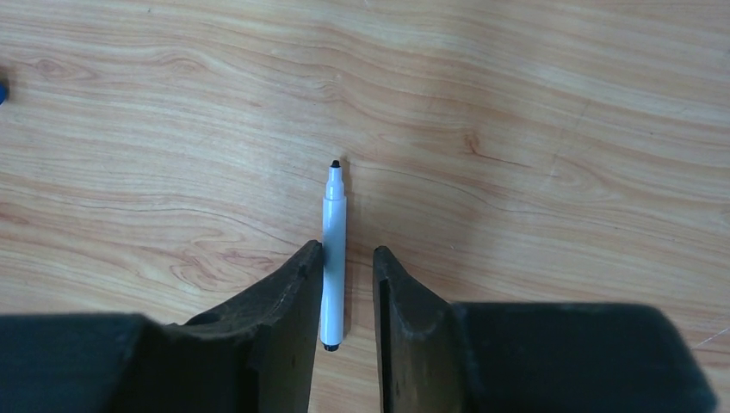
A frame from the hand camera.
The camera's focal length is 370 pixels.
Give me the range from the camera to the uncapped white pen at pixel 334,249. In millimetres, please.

148 mm

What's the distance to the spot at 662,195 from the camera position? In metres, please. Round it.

0.12 m

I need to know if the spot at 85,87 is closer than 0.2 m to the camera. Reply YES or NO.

YES

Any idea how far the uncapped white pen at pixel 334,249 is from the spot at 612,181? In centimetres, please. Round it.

10 cm

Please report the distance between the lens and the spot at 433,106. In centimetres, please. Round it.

13 cm

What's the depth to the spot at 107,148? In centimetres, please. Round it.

16 cm

